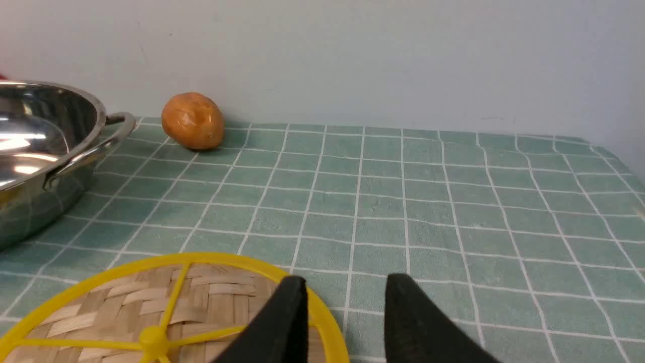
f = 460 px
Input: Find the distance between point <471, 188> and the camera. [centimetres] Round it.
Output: around 46cm
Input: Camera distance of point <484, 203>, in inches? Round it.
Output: around 17in
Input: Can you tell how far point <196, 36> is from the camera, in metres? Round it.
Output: around 0.54m
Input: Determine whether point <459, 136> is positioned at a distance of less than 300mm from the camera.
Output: no
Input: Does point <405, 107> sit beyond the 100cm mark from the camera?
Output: no
